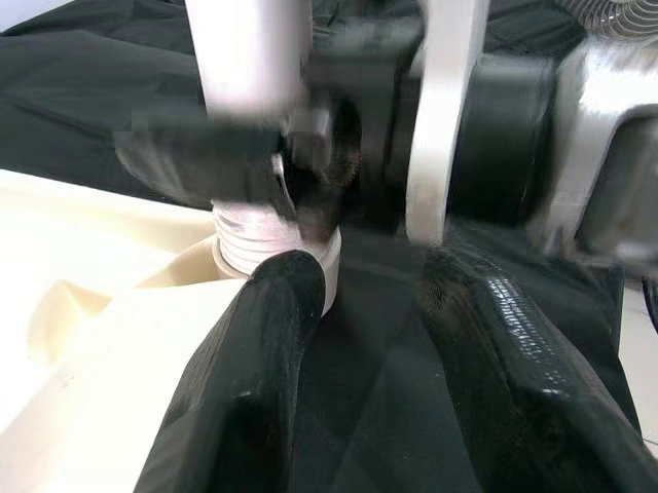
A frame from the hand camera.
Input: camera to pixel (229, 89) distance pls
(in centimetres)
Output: Maybe 11.1 cm.
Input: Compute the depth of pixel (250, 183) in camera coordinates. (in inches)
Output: It's roughly 4.4 in from the lens.
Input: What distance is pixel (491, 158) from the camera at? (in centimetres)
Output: Pixel (491, 158) sits about 9.4 cm away.
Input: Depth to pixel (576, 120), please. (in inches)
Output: Depth: 3.4 in.
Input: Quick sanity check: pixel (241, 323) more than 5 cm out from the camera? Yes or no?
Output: Yes
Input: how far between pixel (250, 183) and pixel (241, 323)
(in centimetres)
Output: Approximately 5.4 cm.
